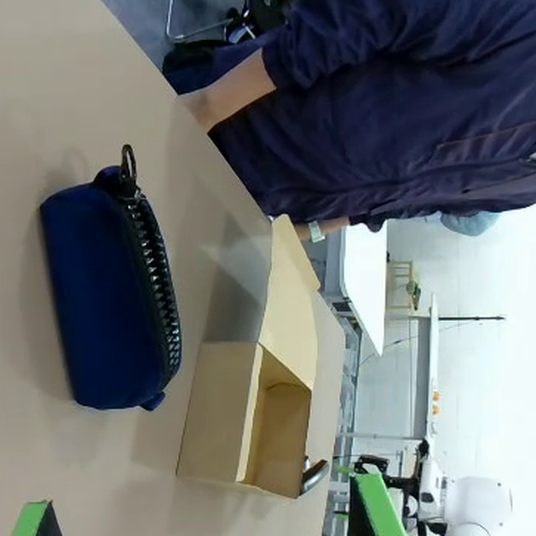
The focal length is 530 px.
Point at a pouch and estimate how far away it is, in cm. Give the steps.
Location: (108, 297)
Edge pixels: (92, 181), (134, 406)
Size in the image = √((134 - 92)² + (406 - 181)²) = 229 px
Real size ≈ 20.5 cm
Depth = focal length × real size / size in the image = 530 × 20.5 / 229 = 47.4 cm
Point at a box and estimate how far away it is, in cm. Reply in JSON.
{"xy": [223, 415], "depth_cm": 66.5}
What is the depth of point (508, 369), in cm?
391.6
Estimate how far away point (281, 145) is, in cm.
82.0
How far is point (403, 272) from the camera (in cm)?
457.7
